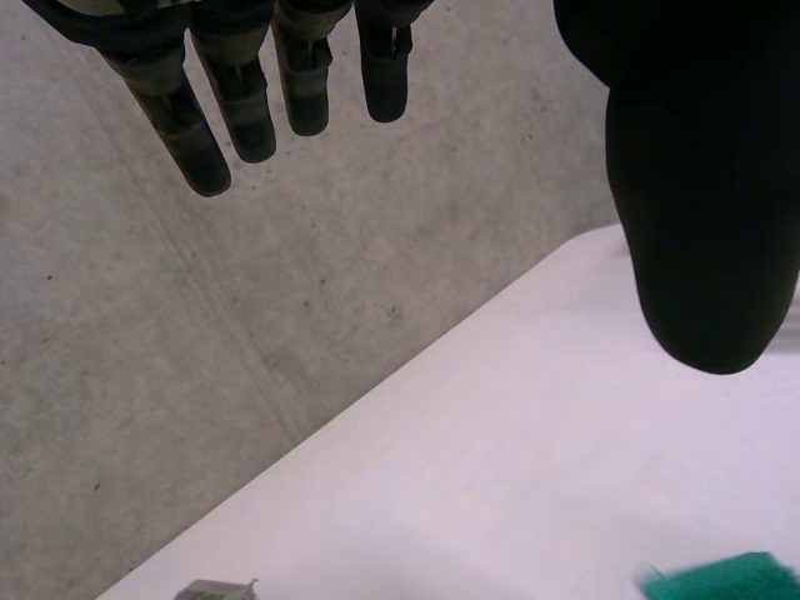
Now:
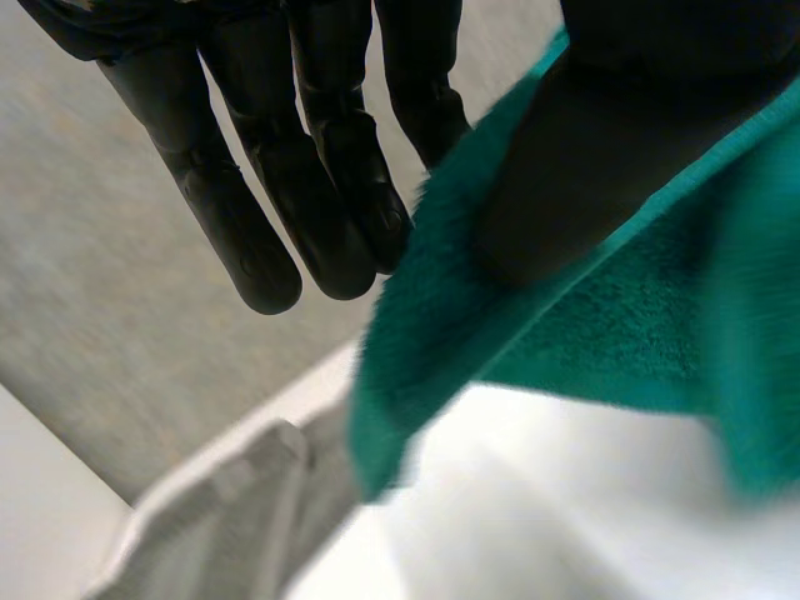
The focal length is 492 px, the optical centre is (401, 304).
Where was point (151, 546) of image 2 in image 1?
out of view
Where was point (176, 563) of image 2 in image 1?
out of view
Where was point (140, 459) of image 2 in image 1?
out of view
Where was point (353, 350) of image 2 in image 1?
[177, 552]
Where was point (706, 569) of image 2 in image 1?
out of view
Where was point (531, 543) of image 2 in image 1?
out of view
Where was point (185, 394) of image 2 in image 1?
out of view
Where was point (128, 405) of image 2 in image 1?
out of view
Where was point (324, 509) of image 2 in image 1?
out of view
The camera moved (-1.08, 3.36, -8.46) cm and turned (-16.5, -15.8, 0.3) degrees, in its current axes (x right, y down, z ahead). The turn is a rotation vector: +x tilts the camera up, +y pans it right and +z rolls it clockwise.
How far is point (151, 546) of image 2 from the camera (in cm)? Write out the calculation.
Same point in image 1: out of view, so can't triangulate
Depth by eye ≈ 39.7 cm
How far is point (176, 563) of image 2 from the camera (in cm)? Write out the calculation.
Same point in image 1: out of view, so can't triangulate
Depth by eye ≈ 36.2 cm
